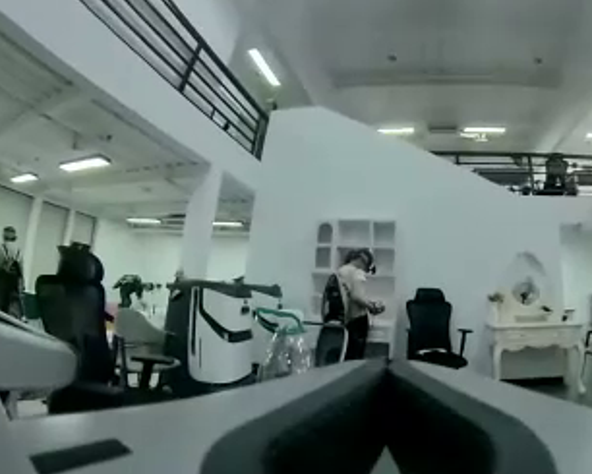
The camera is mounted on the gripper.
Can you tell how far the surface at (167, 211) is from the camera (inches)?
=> 249.6in.
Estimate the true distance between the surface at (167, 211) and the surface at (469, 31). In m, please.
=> Straight line: 7.016m.
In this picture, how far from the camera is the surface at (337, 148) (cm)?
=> I'd say 375.0cm.
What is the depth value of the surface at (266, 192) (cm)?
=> It's 407.9cm away.
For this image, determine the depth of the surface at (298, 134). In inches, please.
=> Roughly 160.3in.
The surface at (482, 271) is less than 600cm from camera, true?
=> Yep
